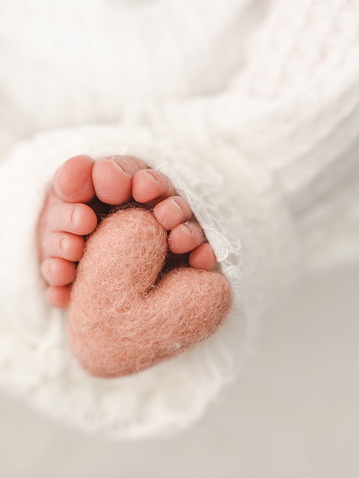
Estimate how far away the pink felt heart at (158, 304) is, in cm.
26.9
